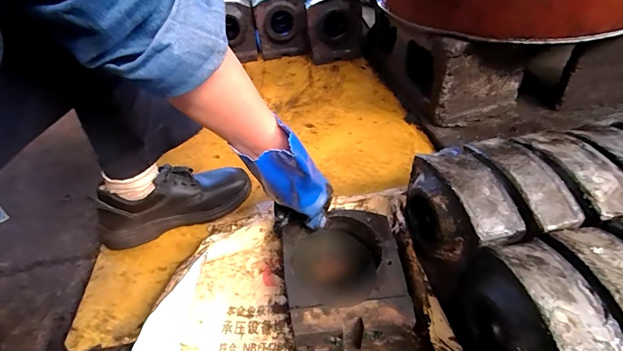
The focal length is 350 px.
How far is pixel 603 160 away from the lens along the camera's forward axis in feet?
1.38

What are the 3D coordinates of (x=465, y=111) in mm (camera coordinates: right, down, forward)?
(326, -136, 737)

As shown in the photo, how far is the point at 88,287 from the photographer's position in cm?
55.4

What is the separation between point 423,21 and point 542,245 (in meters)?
0.49

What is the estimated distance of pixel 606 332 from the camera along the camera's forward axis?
11.50 inches

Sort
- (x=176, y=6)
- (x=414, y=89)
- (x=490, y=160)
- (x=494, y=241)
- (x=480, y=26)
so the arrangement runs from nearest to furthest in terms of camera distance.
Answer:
(x=176, y=6) < (x=494, y=241) < (x=490, y=160) < (x=480, y=26) < (x=414, y=89)

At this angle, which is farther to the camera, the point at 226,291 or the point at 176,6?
the point at 226,291

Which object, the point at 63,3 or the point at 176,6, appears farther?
the point at 176,6

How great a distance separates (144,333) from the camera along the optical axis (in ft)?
1.53

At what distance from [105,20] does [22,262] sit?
56.8 cm

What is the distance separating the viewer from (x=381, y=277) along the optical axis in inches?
18.06

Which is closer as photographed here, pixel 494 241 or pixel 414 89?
pixel 494 241

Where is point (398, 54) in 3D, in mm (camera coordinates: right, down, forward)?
(219, -305, 881)

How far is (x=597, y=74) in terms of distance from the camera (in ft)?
2.27

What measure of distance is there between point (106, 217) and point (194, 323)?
25.1 cm

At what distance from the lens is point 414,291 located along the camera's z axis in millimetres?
458

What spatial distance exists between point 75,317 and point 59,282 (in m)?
0.10

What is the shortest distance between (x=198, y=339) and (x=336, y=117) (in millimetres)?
582

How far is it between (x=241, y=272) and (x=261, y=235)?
70 mm

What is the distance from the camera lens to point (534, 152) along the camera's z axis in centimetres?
44.7

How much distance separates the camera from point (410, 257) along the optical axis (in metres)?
0.48

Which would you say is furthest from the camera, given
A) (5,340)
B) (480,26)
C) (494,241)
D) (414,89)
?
(414,89)

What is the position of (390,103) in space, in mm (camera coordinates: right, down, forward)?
(200, -181, 884)
